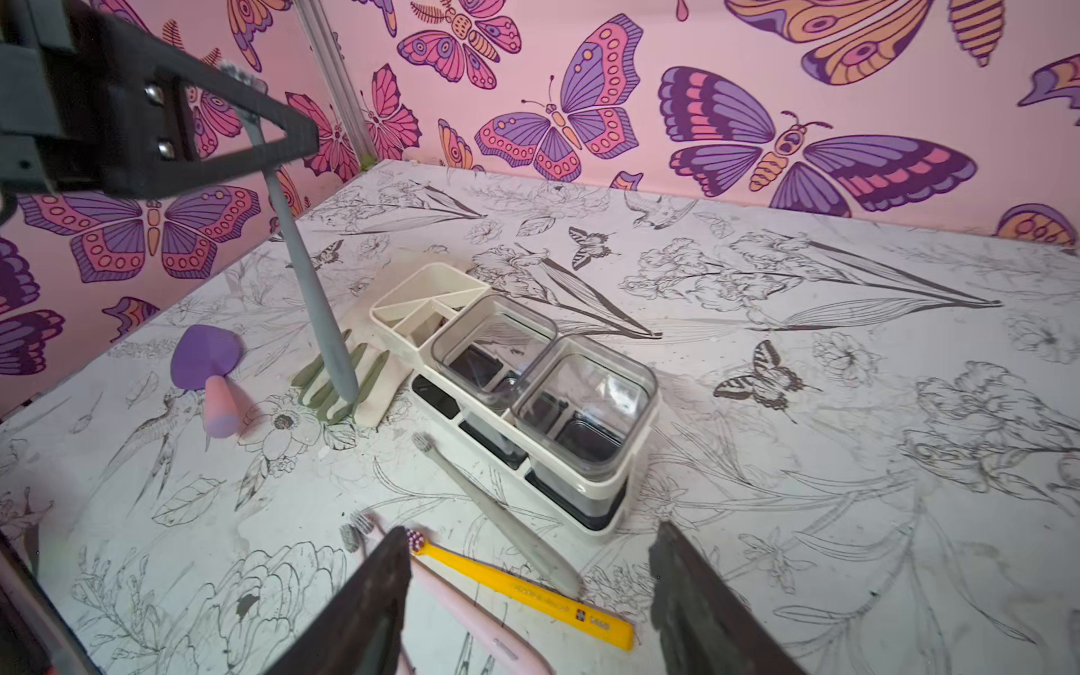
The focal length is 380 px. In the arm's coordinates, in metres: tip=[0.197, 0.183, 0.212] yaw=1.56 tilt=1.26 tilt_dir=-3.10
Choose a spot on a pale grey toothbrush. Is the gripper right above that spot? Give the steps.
Pale grey toothbrush: pixel (553, 568)
Where the gripper would land: (580, 668)
Offset right in the picture ≈ -0.015 m
Offset up in the picture ≈ 0.050 m
Picture right, in the arm's axes = (cos(yaw), sin(yaw)) = (cos(1.56), sin(1.56)) = (0.011, 1.000)
Picture up, in the arm's axes = (-sin(yaw), cos(yaw)) = (-1.000, 0.011)
Move = offset right * picture right + offset up * picture up = -0.015 * (0.011, 1.000) + 0.050 * (-1.000, 0.011) = (-0.050, -0.014) m
Goal = tip + move = (0.197, 0.183) + (-0.050, -0.014) = (0.147, 0.169) m
Distance to move = sqrt((-0.050)^2 + (-0.014)^2) = 0.052 m
Lined up (within 0.02 m)? 0.052 >= 0.02, so no
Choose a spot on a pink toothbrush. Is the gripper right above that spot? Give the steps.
Pink toothbrush: pixel (493, 636)
Where the gripper would land: (580, 668)
Offset right in the picture ≈ -0.056 m
Offset up in the picture ≈ 0.014 m
Picture right, in the arm's axes = (cos(yaw), sin(yaw)) = (cos(1.56), sin(1.56)) = (0.011, 1.000)
Picture up, in the arm's axes = (-sin(yaw), cos(yaw)) = (-1.000, 0.011)
Move = offset right * picture right + offset up * picture up = -0.056 * (0.011, 1.000) + 0.014 * (-1.000, 0.011) = (-0.015, -0.056) m
Goal = tip + move = (0.197, 0.183) + (-0.015, -0.056) = (0.182, 0.127) m
Distance to move = sqrt((-0.015)^2 + (-0.056)^2) = 0.058 m
Lined up (within 0.02 m)? 0.058 >= 0.02, so no
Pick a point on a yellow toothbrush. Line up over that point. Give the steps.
Yellow toothbrush: pixel (594, 622)
Where the gripper would land: (580, 668)
Offset right in the picture ≈ 0.011 m
Offset up in the picture ≈ 0.020 m
Picture right, in the arm's axes = (cos(yaw), sin(yaw)) = (cos(1.56), sin(1.56)) = (0.011, 1.000)
Picture up, in the arm's axes = (-sin(yaw), cos(yaw)) = (-1.000, 0.011)
Move = offset right * picture right + offset up * picture up = 0.011 * (0.011, 1.000) + 0.020 * (-1.000, 0.011) = (-0.020, 0.011) m
Goal = tip + move = (0.197, 0.183) + (-0.020, 0.011) = (0.177, 0.194) m
Distance to move = sqrt((-0.020)^2 + 0.011^2) = 0.023 m
Lined up to begin with (within 0.02 m)? 0.023 >= 0.02, so no
